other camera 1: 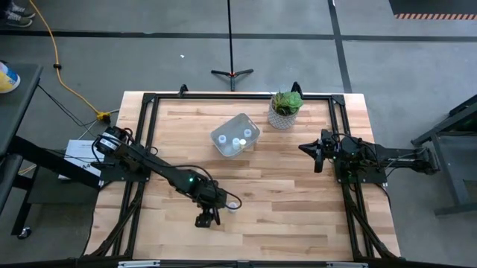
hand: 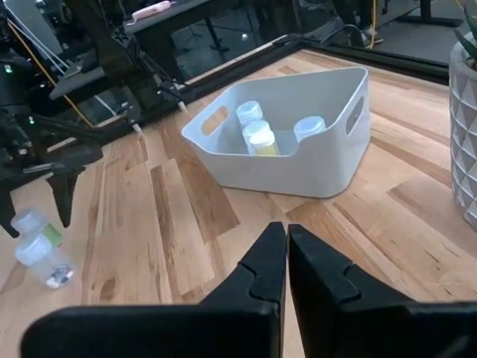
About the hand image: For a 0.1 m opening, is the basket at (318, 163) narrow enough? no
